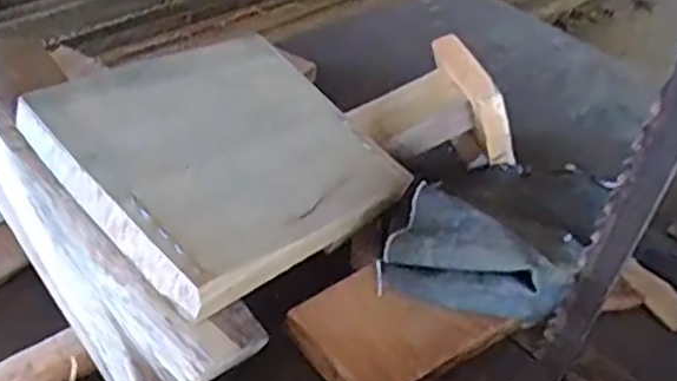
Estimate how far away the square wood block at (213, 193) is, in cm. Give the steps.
Endpoints: (17, 111), (410, 180)
True span: about 21.6 cm
Apparent span = sqrt((410 - 17)^2 + (180 - 111)^2) = 399 px
Focal length: about 740 px
Depth = focal length * true span / apparent span = 740 * 21.6 / 399 = 40.1 cm
